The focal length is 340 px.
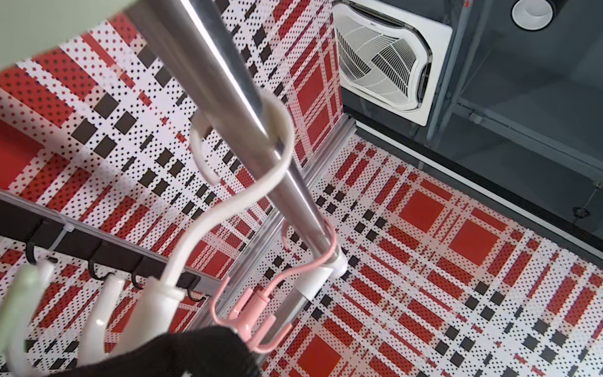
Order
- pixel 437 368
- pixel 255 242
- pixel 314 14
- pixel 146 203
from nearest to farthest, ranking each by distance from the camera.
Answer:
pixel 146 203, pixel 314 14, pixel 437 368, pixel 255 242

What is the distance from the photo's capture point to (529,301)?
2.234 feet

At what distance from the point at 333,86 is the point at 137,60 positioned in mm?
469

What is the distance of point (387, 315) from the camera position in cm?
71.1

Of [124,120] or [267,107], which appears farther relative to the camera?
[124,120]

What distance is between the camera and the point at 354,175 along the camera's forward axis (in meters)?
0.84

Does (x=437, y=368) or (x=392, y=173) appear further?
(x=392, y=173)

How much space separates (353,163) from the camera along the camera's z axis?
0.85 meters

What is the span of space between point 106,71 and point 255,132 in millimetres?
275

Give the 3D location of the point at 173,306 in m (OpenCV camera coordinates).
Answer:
(-0.048, 0.041, 0.119)

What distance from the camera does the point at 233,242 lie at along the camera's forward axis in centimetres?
72.1

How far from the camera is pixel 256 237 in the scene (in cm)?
79.3

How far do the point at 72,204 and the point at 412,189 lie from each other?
0.67m

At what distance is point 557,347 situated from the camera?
645mm

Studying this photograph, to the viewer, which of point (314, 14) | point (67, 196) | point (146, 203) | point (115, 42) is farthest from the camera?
point (314, 14)

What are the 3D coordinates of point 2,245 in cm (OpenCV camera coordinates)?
(-31.8, 5.6, 32.4)

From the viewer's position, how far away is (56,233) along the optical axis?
1.055 feet

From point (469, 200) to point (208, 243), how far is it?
553 millimetres

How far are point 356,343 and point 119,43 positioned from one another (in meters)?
0.64

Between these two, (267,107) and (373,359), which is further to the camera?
(373,359)

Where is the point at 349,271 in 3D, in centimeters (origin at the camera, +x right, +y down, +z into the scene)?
(10.2, 17.5, 75.9)

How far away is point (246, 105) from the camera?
0.407 ft

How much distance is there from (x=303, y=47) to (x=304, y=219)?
429mm
